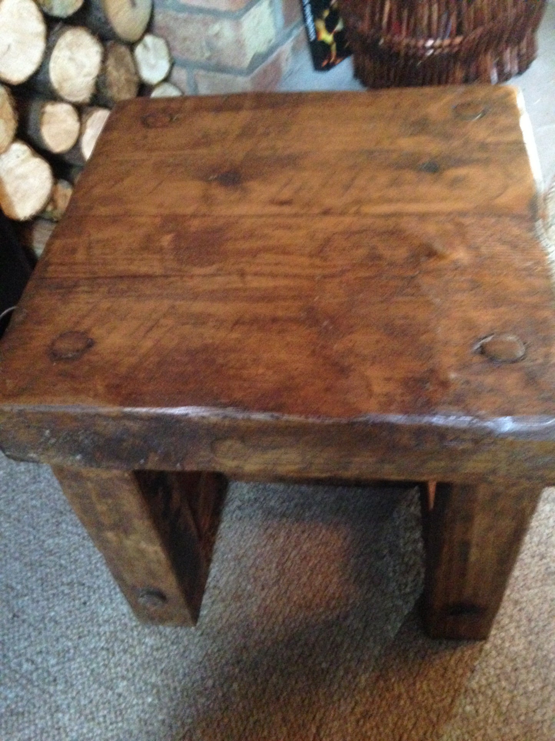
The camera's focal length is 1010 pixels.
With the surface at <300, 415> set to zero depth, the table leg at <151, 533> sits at 0.20m.
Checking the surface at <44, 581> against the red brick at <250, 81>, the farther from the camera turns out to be the red brick at <250, 81>.
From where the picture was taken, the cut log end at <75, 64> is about 1.61m away.
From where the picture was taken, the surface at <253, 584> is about 1.42m away.
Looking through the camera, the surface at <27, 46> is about 1.54m away.
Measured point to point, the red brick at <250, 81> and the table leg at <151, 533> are 0.86m apart.
